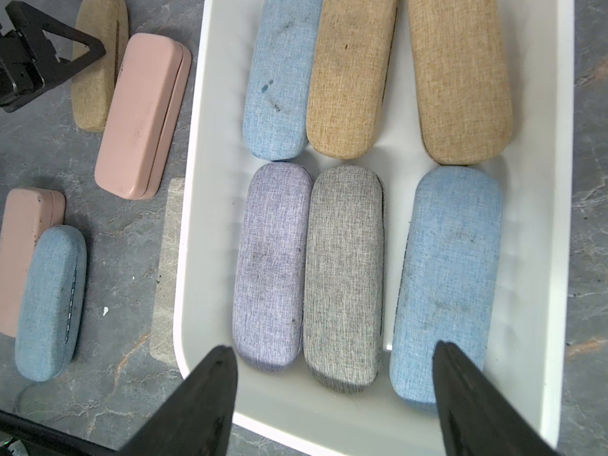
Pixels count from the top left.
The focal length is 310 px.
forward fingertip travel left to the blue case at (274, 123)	19.1 cm
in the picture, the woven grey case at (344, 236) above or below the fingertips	above
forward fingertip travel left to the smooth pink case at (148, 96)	25.7 cm
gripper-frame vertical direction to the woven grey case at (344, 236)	down
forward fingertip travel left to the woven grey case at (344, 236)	12.3 cm
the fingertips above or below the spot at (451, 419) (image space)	above
